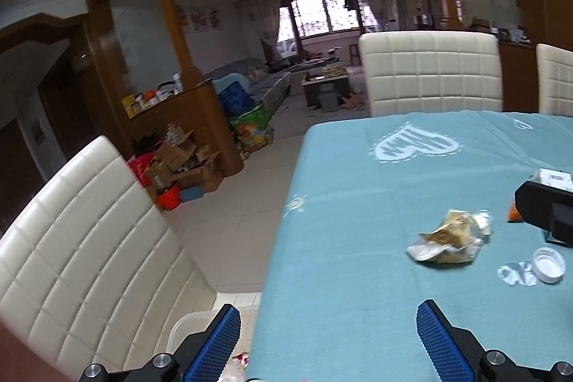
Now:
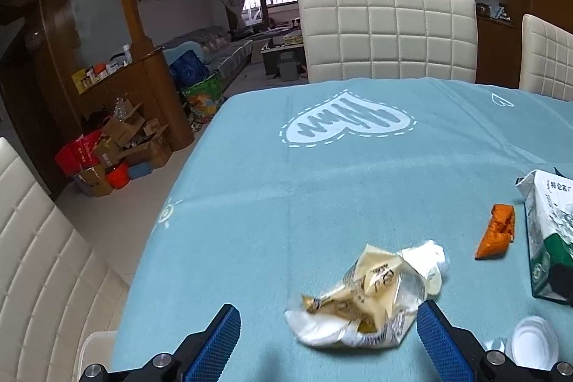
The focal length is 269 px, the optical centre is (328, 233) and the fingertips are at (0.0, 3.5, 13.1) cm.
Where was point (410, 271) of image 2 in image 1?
[474, 222]
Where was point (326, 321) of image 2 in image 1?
[433, 246]
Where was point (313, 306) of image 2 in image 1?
[426, 238]
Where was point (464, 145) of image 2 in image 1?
[497, 159]
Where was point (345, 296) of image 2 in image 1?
[443, 229]
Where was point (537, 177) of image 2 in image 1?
[542, 173]
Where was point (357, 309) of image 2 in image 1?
[449, 235]
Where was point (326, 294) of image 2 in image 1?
[433, 231]
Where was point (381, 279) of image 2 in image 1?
[459, 224]
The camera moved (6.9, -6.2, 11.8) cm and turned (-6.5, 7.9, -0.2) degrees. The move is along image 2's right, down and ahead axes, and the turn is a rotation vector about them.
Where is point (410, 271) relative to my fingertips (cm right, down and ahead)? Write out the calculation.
Match in image 1: (474, 222)
Lens distortion: large, but it mostly cancels out here
Corrected for the turn = (474, 222) rotated by (6.5, -7.9, 0.2) degrees = (430, 193)
Disparity in y = 193 - 271 = -78 px
Pixels from centre = 193 - 233 = -40 px
Depth = (focal length * move down - pixels from centre * move ahead) / disparity = (269 * (-6.2) - (-40) * 11.8) / (-78) = (-1667.8 - (-472)) / (-78) = -1195.8 / (-78) = 15.3 cm
Right of the camera ≈ 4.9 cm
Down from the camera ≈ 2.3 cm
Offset = (right, down, depth) - fingertips = (4.9, 2.3, 15.3) - (0.0, 3.5, 13.1) = (4.9, -1.2, 2.2) cm
Between the fingers? no
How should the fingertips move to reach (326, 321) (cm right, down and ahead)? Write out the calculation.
Match in image 1: (433, 246)
Lens distortion: small
Corrected for the turn = (433, 246) rotated by (6.5, -7.9, 0.2) degrees = (392, 216)
Disparity in y = 216 - 321 = -105 px
Pixels from centre = 216 - 233 = -17 px
Depth = (focal length * move down - pixels from centre * move ahead) / disparity = (269 * (-6.2) - (-17) * 11.8) / (-105) = (-1667.8 - (-200.6)) / (-105) = -1467.2 / (-105) = 14.0 cm
Right of the camera = (x - centre x) * depth / focal length = (326 - 328) * 14.0 / 269 = -0.1 cm
Down from the camera = (y - centre y) * depth / focal length = (321 - 233) * 14.0 / 269 = 4.6 cm
Offset = (right, down, depth) - fingertips = (-0.1, 4.6, 14.0) - (0.0, 3.5, 13.1) = (-0.1, 1.1, 0.9) cm
Between the fingers? maybe
